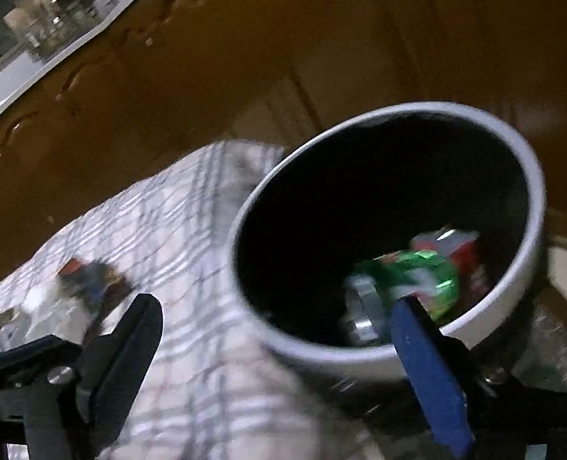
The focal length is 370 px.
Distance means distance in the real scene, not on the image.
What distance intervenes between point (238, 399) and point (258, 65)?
0.81 meters

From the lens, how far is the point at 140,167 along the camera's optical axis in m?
1.55

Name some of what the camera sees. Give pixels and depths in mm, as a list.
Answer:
- bin (524,270): 147 mm
- crushed green can (418,279): 287 mm

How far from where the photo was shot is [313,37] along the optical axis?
644 millimetres

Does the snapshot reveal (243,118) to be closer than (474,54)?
No

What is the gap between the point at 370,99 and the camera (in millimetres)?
680

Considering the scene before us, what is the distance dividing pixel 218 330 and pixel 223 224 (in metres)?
0.11

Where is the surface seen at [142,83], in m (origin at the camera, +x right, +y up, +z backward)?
(-0.597, 0.616, -1.419)

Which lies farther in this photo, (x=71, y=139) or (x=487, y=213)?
(x=71, y=139)

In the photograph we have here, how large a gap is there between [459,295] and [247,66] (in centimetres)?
77.7

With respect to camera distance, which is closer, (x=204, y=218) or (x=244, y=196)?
(x=204, y=218)

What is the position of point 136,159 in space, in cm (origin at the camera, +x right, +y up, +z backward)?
(-64.3, 30.4, -153.0)

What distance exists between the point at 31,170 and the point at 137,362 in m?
1.55

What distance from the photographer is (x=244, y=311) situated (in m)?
0.20

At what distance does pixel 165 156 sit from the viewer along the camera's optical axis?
161.6 cm

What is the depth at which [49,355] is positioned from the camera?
140 mm

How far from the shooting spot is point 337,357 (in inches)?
6.24

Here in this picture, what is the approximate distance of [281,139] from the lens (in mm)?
1042
